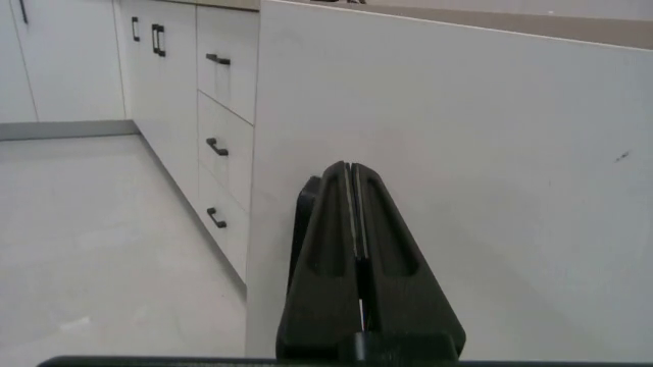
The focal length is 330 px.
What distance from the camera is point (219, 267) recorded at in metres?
1.146

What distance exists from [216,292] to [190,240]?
302mm

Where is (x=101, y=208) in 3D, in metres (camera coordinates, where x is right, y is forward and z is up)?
(-0.931, 1.365, -0.109)

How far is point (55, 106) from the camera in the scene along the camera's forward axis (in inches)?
64.18

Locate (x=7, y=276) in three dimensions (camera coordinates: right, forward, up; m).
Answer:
(-0.945, 0.975, -0.281)

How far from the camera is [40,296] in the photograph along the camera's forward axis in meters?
0.937

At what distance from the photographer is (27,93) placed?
1.550m

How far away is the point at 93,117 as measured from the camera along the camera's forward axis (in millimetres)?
1739

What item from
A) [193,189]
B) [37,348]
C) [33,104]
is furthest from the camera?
[33,104]

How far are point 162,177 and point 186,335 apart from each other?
1.007 meters

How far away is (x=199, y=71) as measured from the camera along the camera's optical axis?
92.6 centimetres

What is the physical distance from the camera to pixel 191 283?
1.062m

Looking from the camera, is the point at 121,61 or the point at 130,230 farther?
the point at 121,61

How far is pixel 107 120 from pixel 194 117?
1121 millimetres

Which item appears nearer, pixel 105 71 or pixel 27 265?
pixel 27 265

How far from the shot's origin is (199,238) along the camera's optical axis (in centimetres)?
127.9

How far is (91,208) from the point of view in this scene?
1356 mm

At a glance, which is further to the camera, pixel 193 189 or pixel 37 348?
pixel 193 189

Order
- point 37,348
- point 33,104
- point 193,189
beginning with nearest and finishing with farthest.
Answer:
point 37,348 → point 193,189 → point 33,104

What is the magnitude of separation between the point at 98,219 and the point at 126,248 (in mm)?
236

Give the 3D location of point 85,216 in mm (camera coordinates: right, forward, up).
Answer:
(-953, 1301, -136)

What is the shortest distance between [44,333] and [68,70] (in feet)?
4.336

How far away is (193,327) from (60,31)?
1.531 m
